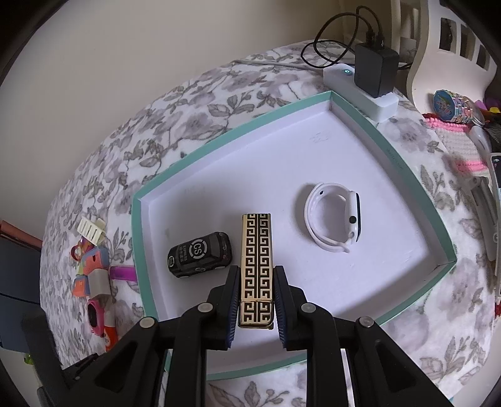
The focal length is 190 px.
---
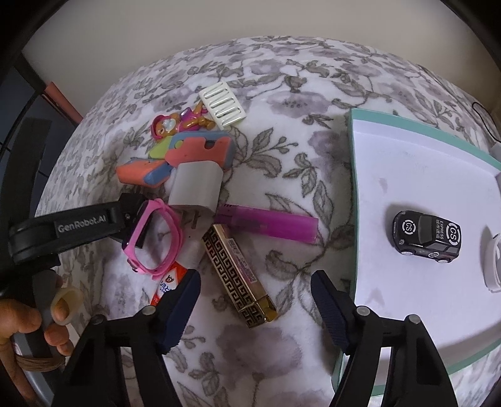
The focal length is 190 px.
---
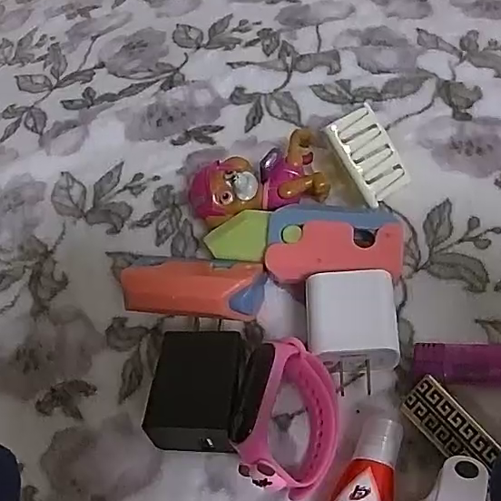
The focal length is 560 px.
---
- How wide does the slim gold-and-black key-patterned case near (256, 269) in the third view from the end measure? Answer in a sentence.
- The real-world width of the slim gold-and-black key-patterned case near (256, 269) in the third view from the end is close to 2.0 cm.
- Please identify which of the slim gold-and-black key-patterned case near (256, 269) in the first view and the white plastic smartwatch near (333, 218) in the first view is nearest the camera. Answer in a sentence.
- Of the two, the slim gold-and-black key-patterned case near (256, 269) in the first view and the white plastic smartwatch near (333, 218) in the first view, the one nearest the camera is the slim gold-and-black key-patterned case.
